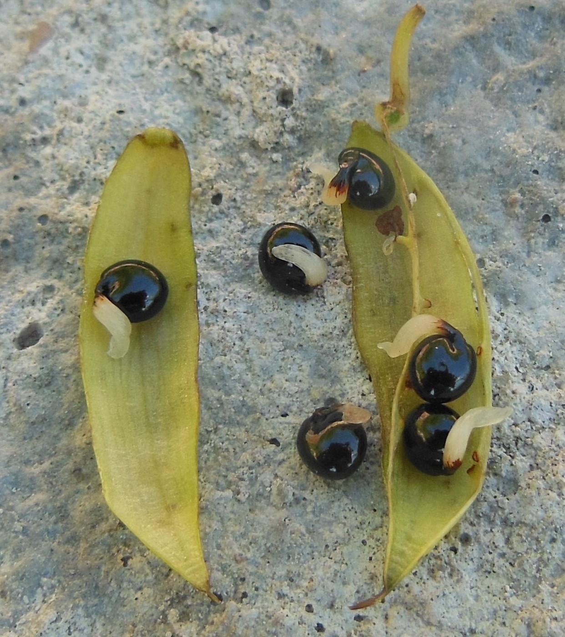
What's the yellow-green pod located at <401, 290>'s width? Around 10 mm
Judging from the image, how far is the white sprout located at <466, 430> from the shiny black seed located at <331, 444>? Around 9 mm
dist the seed attached to pod located at <128, 300> to the yellow-green pod located at <401, 290>? Around 21 mm
